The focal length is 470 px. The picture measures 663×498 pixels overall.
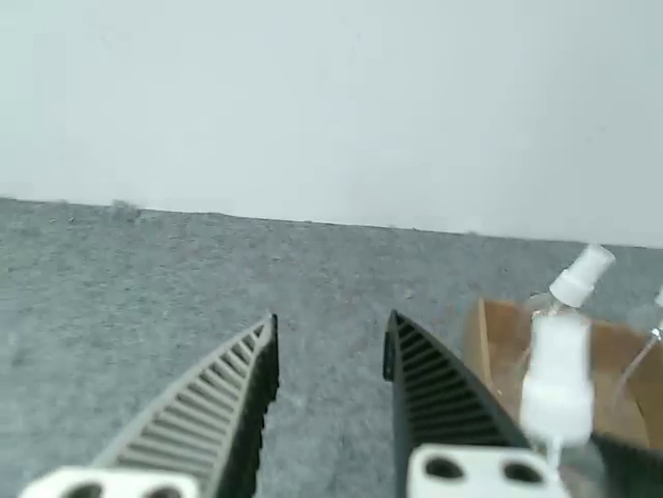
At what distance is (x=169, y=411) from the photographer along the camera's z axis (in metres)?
0.090

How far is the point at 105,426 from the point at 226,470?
11.01 inches

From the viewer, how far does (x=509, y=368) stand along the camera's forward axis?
0.377 metres

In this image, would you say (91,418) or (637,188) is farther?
(637,188)

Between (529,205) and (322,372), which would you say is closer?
(322,372)

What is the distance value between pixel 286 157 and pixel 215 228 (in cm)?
10.2

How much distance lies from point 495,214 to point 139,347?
0.382 meters

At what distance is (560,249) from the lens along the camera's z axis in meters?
0.498

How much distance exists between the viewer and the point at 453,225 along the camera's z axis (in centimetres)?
52.5

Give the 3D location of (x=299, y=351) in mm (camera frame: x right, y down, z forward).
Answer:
(-24, 77, 365)

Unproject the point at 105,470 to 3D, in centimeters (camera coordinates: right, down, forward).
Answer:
(-3.5, 3.3, 7.2)

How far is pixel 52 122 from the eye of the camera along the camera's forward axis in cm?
46.4

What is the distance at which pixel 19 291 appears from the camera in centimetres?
38.4

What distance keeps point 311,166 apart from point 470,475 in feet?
1.423

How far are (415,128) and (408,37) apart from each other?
0.270ft

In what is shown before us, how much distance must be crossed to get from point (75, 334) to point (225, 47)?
0.273 meters

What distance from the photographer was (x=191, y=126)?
1.515ft

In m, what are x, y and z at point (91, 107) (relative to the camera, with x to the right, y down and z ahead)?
(-0.230, -0.140, 0.453)

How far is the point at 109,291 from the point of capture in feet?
1.287

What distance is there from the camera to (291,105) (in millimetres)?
448
